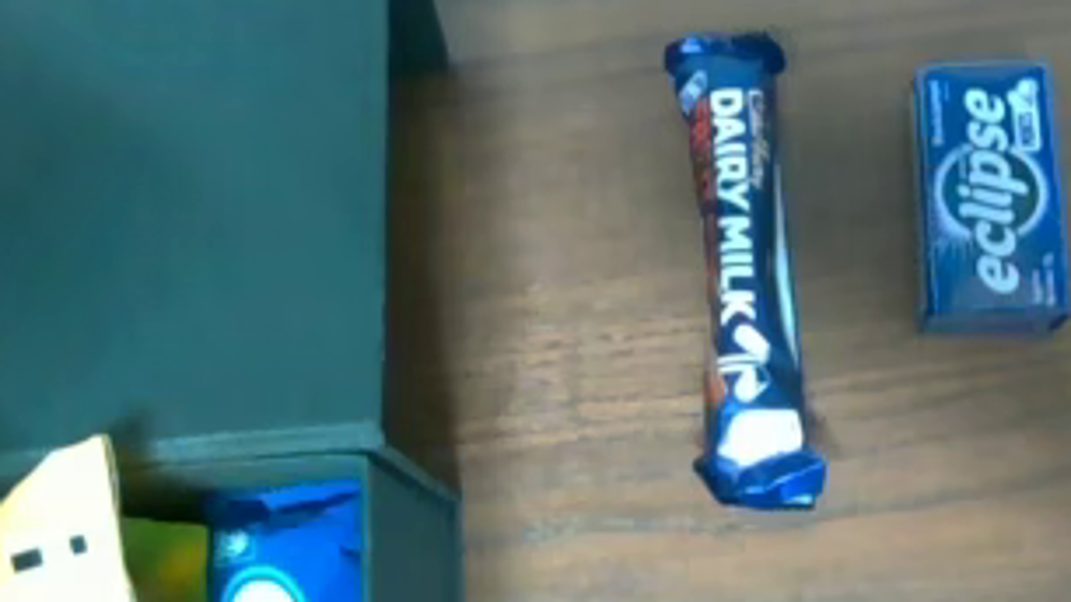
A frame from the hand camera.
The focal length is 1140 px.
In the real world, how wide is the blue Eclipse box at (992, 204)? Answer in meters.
It measures about 0.038 meters.

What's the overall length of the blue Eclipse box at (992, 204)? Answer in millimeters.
Roughly 79 millimeters at its longest.

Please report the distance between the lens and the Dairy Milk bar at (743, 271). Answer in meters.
0.317 meters or so.

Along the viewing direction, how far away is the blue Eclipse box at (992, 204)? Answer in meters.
It's 0.319 meters away.

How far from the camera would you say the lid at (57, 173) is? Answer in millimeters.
About 299 millimeters.

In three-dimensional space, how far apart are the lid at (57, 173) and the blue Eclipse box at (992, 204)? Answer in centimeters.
Close to 25.5 centimeters.

